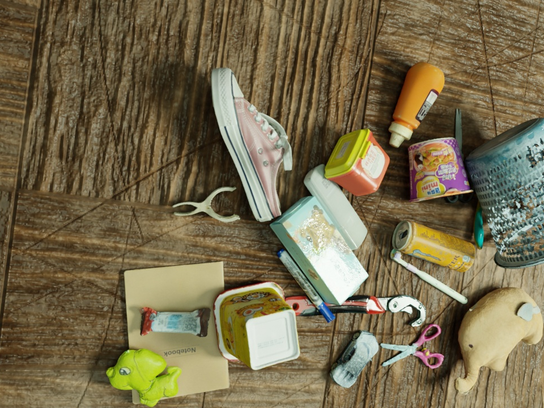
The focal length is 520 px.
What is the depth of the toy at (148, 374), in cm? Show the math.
Edge pixels: (118, 359), (176, 394)
Actual size across the line of sight ≈ 10.1 cm
Size in the image = √((176 − 118)² + (394 − 359)²) = 68 px
Depth = focal length × actual size ÷ size in the image = 520 × 10.1 ÷ 68 = 77.2 cm
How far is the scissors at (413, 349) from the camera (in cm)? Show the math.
Edge pixels: (383, 362), (442, 362)
Actual size across the line of sight ≈ 10.9 cm
Size in the image = 442 − 383 = 59 px
Depth = focal length × actual size ÷ size in the image = 520 × 10.9 ÷ 59 = 96.1 cm
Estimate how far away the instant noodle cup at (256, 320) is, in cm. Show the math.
Edge pixels: (257, 283), (257, 369)
Actual size across the line of sight ≈ 13.2 cm
Size in the image = 369 − 283 = 86 px
Depth = focal length × actual size ÷ size in the image = 520 × 13.2 ÷ 86 = 79.8 cm
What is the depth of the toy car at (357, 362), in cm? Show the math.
Edge pixels: (372, 334), (338, 384)
Actual size across the line of sight ≈ 10.7 cm
Size in the image = √((372 − 338)² + (384 − 334)²) = 60 px
Depth = focal length × actual size ÷ size in the image = 520 × 10.7 ÷ 60 = 92.7 cm
